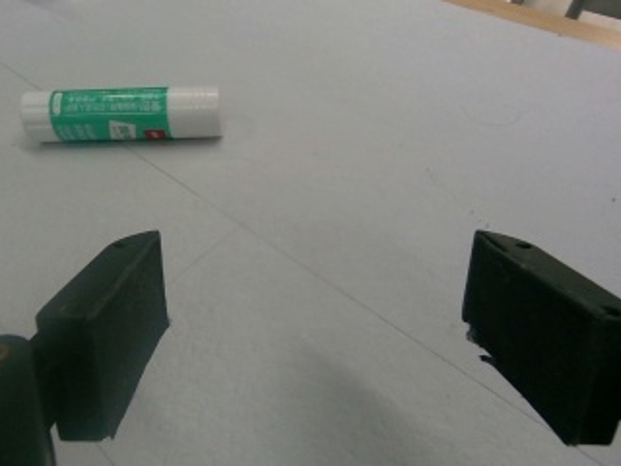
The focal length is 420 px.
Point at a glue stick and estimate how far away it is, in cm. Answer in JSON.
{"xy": [136, 113], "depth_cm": 20.5}
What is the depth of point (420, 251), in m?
0.177
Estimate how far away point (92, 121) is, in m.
0.204
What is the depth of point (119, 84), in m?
0.258
